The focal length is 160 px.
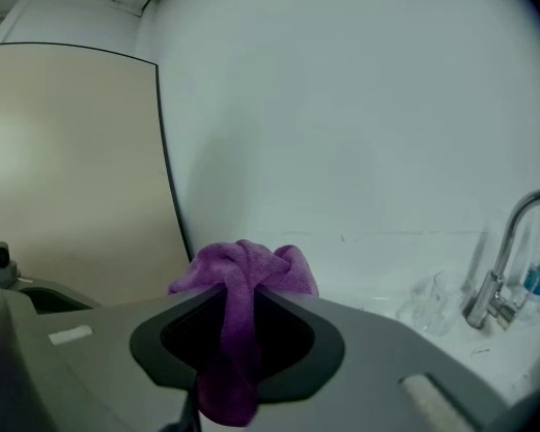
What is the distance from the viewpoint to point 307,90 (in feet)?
0.921

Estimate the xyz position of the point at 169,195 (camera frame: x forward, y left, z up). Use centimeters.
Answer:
(50.3, 37.0, 7.7)

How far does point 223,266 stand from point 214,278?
11mm

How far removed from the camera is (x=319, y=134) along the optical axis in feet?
0.966

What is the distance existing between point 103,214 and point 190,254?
336 mm

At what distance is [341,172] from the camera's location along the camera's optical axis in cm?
29.4

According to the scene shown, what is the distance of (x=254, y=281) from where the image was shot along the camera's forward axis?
0.101 metres

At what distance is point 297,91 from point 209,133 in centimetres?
27.5

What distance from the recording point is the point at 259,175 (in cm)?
37.3

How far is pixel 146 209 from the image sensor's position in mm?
427

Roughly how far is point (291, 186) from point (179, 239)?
43.6cm

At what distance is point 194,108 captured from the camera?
421 millimetres

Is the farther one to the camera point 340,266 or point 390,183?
point 340,266

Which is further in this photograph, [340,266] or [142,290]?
[142,290]

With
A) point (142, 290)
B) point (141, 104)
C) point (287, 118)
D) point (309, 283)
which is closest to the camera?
point (309, 283)

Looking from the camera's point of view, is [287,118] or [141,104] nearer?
[287,118]

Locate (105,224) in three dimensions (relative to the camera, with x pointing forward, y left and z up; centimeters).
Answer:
(31.3, 48.3, -2.9)

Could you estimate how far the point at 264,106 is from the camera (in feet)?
1.075

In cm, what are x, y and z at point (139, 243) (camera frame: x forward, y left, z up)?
(39.1, 41.0, -9.4)

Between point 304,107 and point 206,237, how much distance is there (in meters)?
0.467

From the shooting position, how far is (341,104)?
26.1 centimetres

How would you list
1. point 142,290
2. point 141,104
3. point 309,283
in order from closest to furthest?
point 309,283
point 142,290
point 141,104

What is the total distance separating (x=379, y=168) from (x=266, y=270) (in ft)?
0.943
